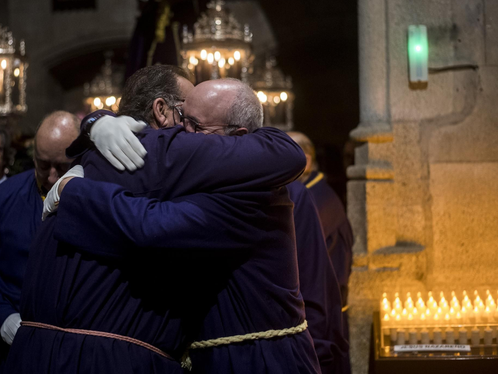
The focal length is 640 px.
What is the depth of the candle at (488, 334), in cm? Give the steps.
Edges: (488, 326), (488, 345)
True size ~ 9.6 cm
Size in pixels = 345 - 326 = 19 px
Depth = focal length * true size / size in pixels = 640 * 9.6 / 19 = 323.4 cm
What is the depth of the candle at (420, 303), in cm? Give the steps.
Edges: (417, 293), (424, 311)
True size ~ 10.7 cm
Size in pixels = sqrt((424 - 417)**2 + (311 - 293)**2) = 19 px
Depth = focal length * true size / size in pixels = 640 * 10.7 / 19 = 360.4 cm
